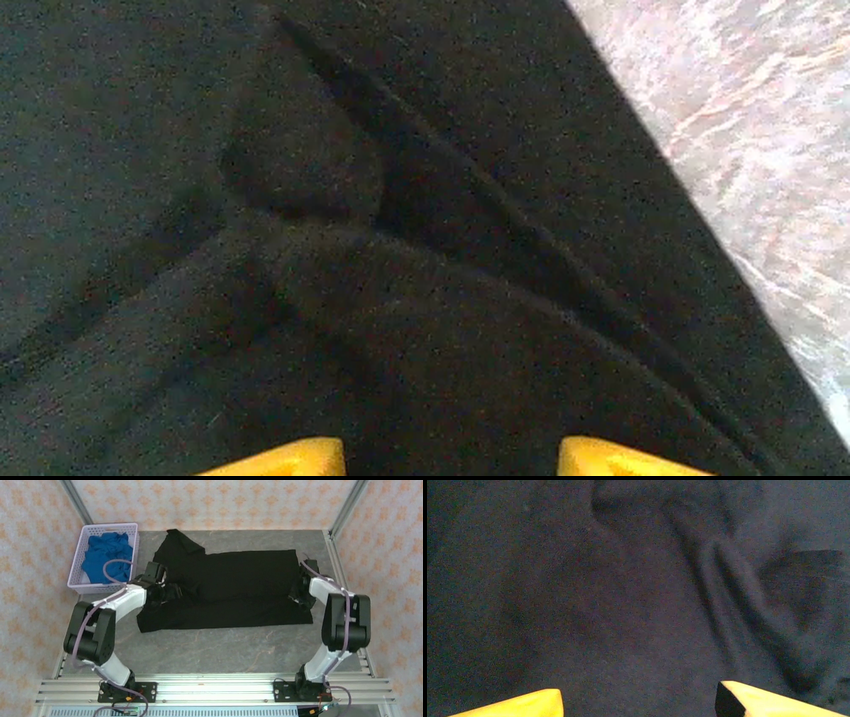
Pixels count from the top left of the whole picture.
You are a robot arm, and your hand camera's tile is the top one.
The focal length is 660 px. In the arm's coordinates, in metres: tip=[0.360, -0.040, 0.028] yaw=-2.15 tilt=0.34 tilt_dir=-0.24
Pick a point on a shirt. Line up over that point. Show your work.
Shirt: at (155, 75)
Going straight down, the gripper lands at: (458, 443)
Gap right in the image ≈ -0.045 m
Gap up in the image ≈ 0.056 m
Image right, in the arm's axes = (cos(yaw), sin(yaw)) = (cos(-2.15), sin(-2.15)) = (-0.547, -0.837)
Image up, in the arm's axes = (-sin(yaw), cos(yaw)) = (0.837, -0.547)
Move = gap right * image right + gap up * image up = -0.045 * (-0.547, -0.837) + 0.056 * (0.837, -0.547) = (0.071, 0.007) m
Goal = tip + move = (0.360, -0.040) + (0.071, 0.007) = (0.431, -0.033) m
Length of the move = sqrt(0.071^2 + 0.007^2) = 0.071 m
Already lined up (within 0.02 m)? 0.071 >= 0.02, so no
